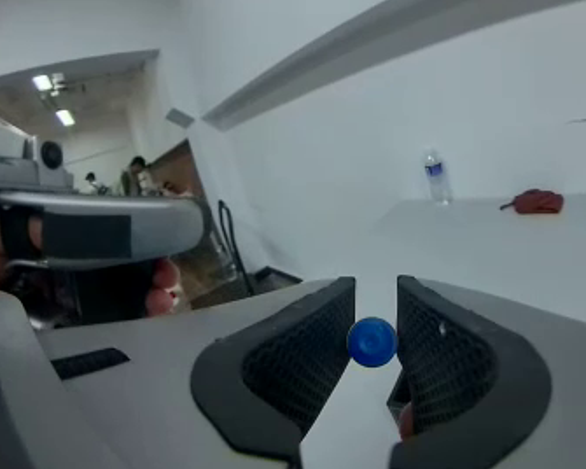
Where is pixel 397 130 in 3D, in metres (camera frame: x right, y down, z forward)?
(0.353, -0.347, 0.801)

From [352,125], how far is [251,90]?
2.174 feet

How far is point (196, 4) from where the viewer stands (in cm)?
127.9

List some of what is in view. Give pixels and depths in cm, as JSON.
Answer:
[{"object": "marker", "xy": [371, 345], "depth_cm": 10.4}]

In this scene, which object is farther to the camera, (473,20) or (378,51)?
(378,51)

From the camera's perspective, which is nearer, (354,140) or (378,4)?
(378,4)

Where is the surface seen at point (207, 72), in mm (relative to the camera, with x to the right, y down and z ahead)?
(-591, -957, 1468)

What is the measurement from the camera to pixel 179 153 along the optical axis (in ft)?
9.974

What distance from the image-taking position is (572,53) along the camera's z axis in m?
0.287

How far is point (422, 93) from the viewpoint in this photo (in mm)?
662

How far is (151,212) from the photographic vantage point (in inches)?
4.60

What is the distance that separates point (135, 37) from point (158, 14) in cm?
25.8

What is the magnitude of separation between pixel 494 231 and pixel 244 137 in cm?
153.0

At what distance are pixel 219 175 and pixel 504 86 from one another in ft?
6.159

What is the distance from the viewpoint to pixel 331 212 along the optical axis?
1.316 metres

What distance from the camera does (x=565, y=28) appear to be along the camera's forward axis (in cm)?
26.6

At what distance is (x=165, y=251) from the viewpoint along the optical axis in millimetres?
125

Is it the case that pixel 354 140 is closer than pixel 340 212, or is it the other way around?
pixel 354 140
